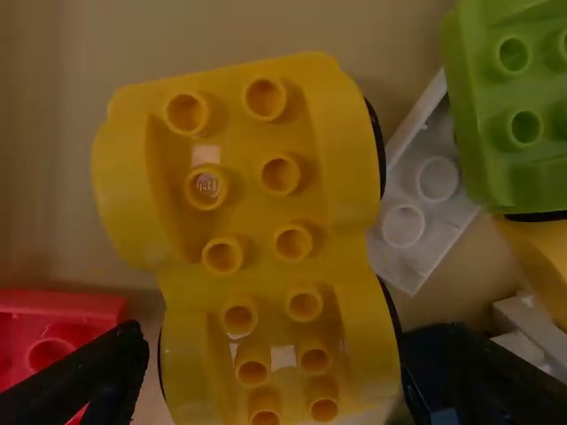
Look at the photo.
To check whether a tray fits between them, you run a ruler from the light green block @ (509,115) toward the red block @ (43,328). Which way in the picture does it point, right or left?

left

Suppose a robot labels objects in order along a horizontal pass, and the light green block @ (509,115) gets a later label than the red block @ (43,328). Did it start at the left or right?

left

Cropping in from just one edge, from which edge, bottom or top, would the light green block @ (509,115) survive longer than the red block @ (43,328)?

bottom

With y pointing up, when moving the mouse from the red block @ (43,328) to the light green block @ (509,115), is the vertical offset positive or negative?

positive

